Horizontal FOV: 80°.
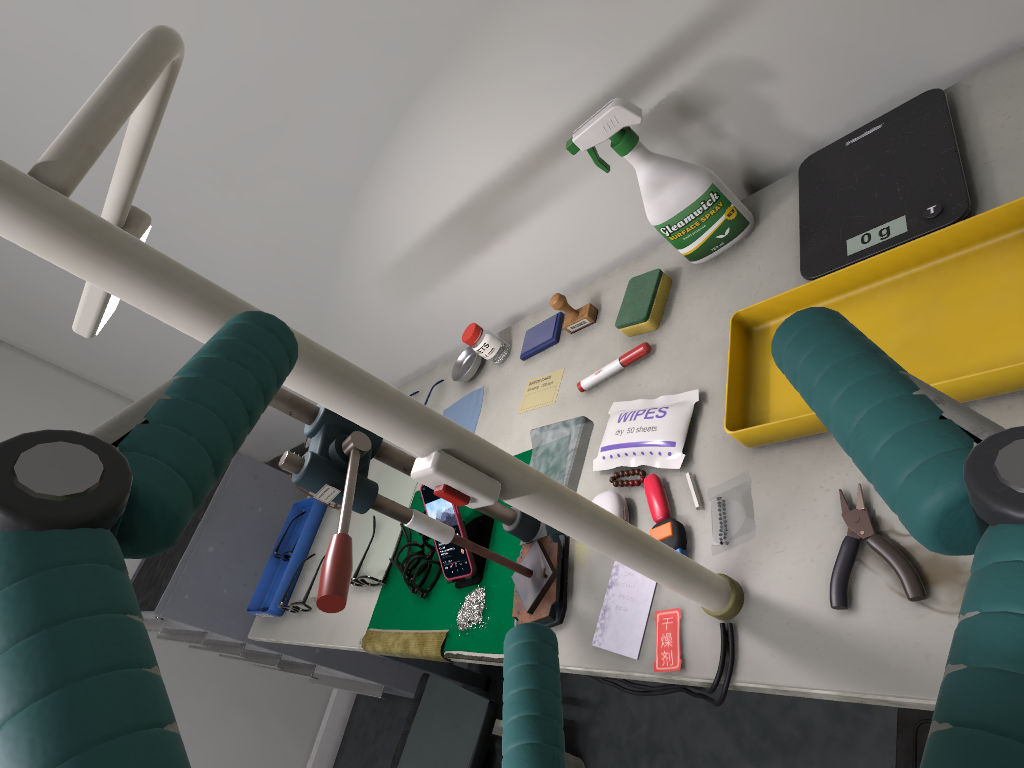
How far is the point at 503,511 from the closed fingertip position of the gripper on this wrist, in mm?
705

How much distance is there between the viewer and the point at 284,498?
180.4 cm

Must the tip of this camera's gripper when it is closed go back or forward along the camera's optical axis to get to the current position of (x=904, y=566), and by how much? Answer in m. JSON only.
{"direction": "forward", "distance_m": 0.357}

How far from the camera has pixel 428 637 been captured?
94.1cm

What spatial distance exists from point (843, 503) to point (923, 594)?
10.1 cm

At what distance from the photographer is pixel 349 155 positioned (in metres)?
1.03

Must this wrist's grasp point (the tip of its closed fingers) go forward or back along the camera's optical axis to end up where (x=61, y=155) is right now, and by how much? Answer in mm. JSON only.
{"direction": "forward", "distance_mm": 195}

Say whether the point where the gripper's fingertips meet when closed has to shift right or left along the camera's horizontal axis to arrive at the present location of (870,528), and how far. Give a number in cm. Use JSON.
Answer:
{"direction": "right", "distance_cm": 30.2}

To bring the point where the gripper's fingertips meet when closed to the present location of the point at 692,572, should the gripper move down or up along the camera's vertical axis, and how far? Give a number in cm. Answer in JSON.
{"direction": "down", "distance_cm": 15.5}

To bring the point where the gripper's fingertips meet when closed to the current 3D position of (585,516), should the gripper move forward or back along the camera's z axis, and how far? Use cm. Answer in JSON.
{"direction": "forward", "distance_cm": 35.9}

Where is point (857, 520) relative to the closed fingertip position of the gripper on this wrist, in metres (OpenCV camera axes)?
(0.297, 0.103, 0.403)

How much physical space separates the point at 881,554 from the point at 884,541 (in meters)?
0.01

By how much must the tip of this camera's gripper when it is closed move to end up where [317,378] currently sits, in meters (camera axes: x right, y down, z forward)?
(-0.125, -0.019, 0.249)

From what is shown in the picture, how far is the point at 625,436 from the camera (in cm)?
79.8

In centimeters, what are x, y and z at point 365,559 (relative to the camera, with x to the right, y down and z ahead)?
(-30.4, 36.4, 126.5)

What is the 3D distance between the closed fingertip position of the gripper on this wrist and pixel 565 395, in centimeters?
87.6

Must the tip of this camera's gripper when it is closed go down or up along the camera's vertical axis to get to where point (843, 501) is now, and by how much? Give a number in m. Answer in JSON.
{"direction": "down", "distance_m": 0.091}

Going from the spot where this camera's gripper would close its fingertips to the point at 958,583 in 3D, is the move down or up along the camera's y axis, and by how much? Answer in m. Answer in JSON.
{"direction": "down", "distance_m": 0.135}

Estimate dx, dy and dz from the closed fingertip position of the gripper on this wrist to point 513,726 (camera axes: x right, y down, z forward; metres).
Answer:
(-0.004, 0.059, 0.005)
